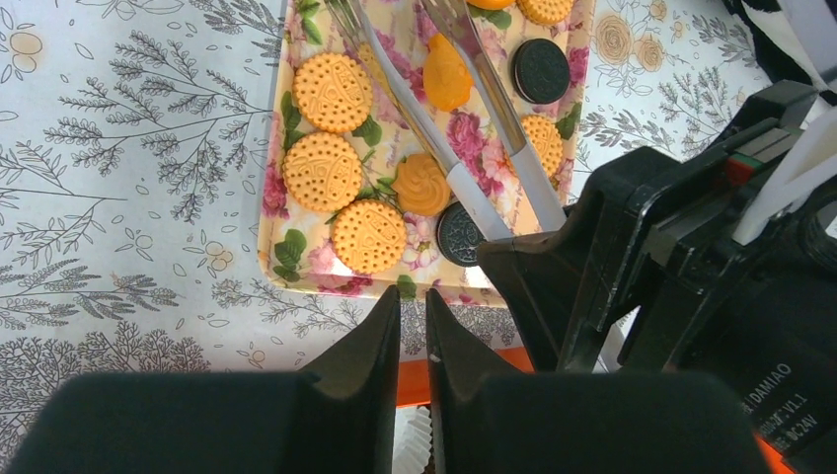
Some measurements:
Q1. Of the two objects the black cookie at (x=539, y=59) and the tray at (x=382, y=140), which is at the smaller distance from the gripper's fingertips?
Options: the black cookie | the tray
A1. the tray

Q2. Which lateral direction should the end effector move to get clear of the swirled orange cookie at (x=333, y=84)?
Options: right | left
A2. right

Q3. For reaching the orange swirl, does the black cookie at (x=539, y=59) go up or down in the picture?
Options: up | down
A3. down

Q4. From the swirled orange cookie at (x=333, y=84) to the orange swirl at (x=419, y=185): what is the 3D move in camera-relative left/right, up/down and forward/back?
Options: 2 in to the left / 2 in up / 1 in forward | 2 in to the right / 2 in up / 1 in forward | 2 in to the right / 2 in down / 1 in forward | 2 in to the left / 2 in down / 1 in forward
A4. 2 in to the right / 2 in down / 1 in forward

